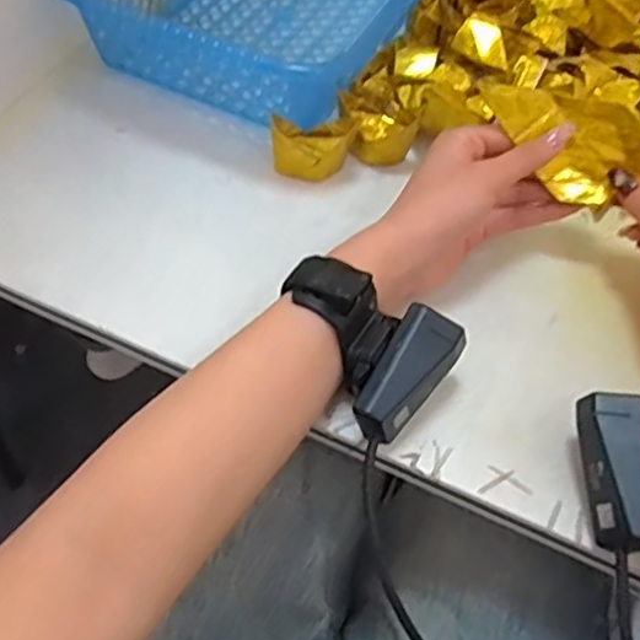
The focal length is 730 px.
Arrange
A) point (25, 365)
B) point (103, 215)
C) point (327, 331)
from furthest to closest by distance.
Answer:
point (25, 365)
point (103, 215)
point (327, 331)

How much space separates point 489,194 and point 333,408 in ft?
0.482

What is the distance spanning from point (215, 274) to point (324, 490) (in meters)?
0.147

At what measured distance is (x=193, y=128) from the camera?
520mm

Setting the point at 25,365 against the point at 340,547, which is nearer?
the point at 340,547

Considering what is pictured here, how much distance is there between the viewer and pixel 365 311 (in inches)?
15.07

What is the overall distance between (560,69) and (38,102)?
394mm

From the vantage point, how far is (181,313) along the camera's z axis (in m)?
0.425

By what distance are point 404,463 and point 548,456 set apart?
0.076 meters

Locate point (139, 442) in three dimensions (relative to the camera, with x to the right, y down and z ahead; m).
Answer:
(-0.078, 0.053, 0.309)

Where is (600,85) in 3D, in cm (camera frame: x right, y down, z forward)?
(20.6, -17.4, 55.2)

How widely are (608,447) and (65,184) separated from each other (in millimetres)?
363

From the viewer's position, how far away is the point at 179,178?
1.621 feet

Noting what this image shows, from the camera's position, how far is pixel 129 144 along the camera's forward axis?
0.507 meters

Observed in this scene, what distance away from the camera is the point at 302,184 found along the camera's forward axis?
1.644 feet

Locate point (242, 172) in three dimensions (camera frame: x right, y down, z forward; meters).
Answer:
(-0.055, -0.104, 0.504)

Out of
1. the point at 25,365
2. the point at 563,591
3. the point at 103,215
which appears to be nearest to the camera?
the point at 563,591

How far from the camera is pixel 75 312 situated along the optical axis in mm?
420

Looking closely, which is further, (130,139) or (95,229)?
(130,139)

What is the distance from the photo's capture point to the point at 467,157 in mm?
428

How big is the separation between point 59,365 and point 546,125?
2.199 feet

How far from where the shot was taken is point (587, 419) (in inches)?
14.73

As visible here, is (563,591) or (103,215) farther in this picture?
(103,215)
